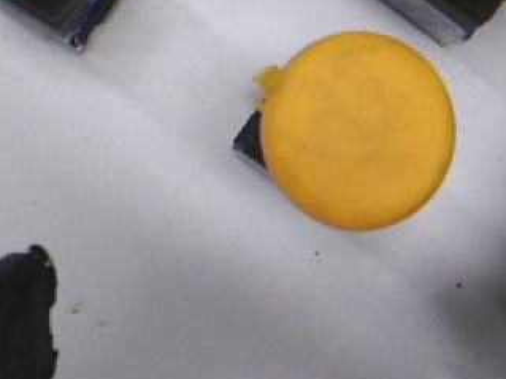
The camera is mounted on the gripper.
Q1. Would the yellow button be too wide for fingers opened to 5 cm? Reply YES or NO.
A1. NO.

Q2. To get the yellow button to the horizontal middle of the wrist-camera image, which way does it need to be moved sideways?
A2. left

